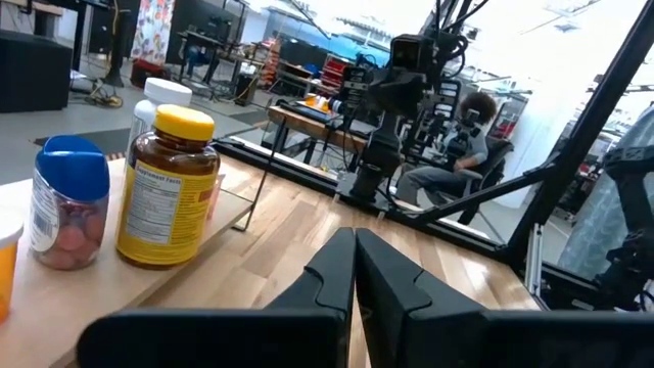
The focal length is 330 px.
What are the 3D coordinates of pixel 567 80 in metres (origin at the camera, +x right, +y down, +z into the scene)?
(2.895, -1.288, 3.969)

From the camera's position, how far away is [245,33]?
16.999 ft

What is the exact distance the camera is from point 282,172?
30.55 inches

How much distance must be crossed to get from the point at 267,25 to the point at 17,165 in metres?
4.025

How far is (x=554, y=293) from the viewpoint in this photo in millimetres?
720

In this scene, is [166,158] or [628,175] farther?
[628,175]

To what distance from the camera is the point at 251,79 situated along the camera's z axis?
5.305 metres

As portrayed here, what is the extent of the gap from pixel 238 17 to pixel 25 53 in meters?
3.099

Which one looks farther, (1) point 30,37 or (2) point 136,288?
(1) point 30,37

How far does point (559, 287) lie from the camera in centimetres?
71.9

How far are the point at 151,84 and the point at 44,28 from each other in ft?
12.618

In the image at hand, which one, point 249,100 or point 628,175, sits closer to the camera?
point 628,175

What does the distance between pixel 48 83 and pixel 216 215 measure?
3.458 m

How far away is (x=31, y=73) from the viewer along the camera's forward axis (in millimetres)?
2680

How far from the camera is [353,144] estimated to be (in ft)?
5.525

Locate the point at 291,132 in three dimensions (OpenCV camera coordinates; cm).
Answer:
(-23.2, -33.7, 206.5)

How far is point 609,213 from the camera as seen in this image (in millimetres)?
2395

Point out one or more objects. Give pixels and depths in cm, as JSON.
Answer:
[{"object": "large amber bottle", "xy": [167, 189], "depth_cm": 26.8}, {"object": "blue-capped bottle", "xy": [69, 199], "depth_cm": 23.9}]
